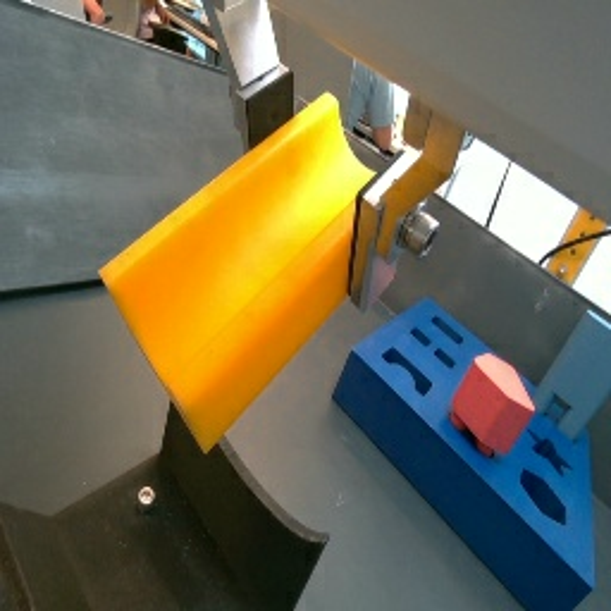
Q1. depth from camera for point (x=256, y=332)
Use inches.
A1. 4.4 in.

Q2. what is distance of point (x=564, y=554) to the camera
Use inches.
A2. 11.1 in.

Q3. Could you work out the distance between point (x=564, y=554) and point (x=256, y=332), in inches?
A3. 12.1 in.

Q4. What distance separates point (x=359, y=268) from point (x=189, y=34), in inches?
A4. 123.4 in.

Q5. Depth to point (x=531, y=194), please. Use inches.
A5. 72.9 in.

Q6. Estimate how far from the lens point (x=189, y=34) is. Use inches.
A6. 108.2 in.

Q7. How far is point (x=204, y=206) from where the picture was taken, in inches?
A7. 4.6 in.

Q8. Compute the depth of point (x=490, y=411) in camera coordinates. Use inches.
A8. 12.4 in.

